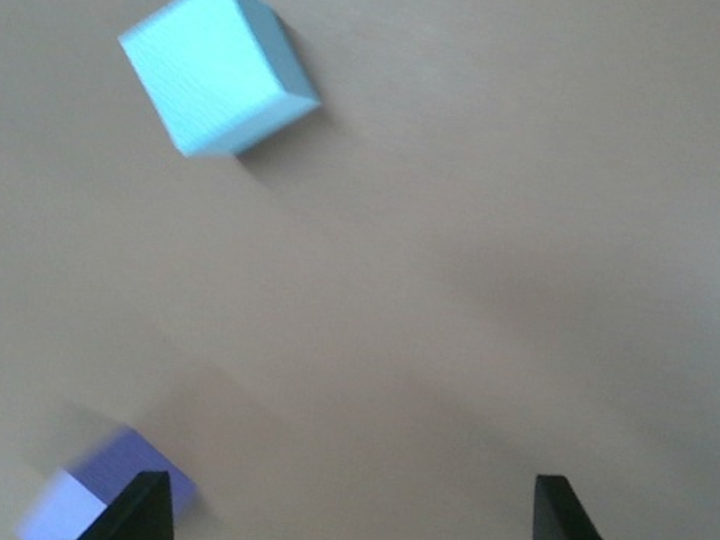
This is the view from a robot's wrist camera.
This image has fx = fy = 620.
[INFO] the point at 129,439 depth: 15.7 inches
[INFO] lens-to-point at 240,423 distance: 15.2 inches
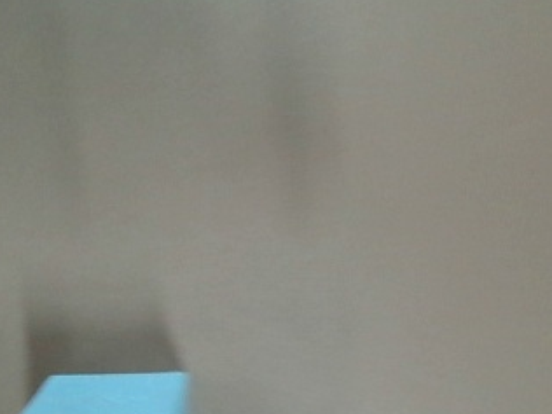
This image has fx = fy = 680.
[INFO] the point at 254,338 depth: 12.0 inches
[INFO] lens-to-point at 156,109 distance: 11.7 inches
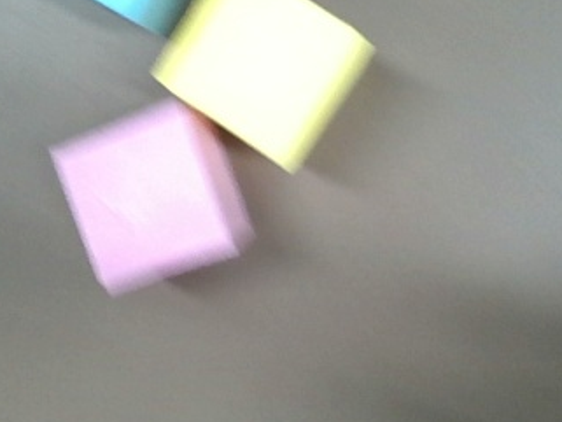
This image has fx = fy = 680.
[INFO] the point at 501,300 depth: 13.2 inches
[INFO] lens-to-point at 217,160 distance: 12.5 inches
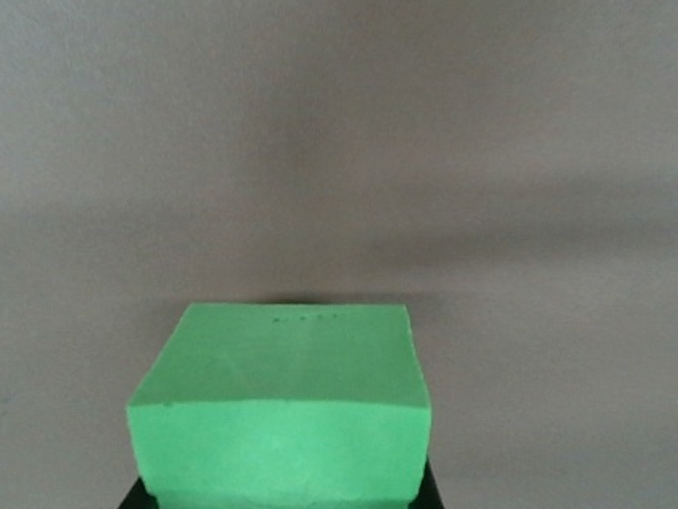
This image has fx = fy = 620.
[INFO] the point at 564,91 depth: 7.7 inches
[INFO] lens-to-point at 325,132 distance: 7.6 inches
